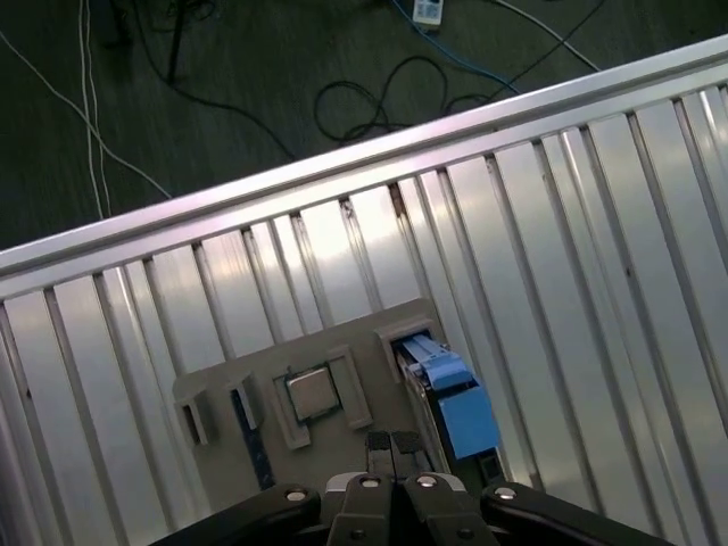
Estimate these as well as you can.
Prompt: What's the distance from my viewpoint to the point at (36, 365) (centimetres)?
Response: roughly 34 centimetres

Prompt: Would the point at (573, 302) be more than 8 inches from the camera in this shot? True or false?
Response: true

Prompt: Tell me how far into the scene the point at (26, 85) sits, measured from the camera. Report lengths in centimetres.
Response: roughly 119 centimetres

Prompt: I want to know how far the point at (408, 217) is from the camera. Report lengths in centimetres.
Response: roughly 35 centimetres

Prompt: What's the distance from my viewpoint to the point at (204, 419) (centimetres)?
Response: roughly 32 centimetres

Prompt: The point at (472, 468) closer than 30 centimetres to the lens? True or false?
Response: true

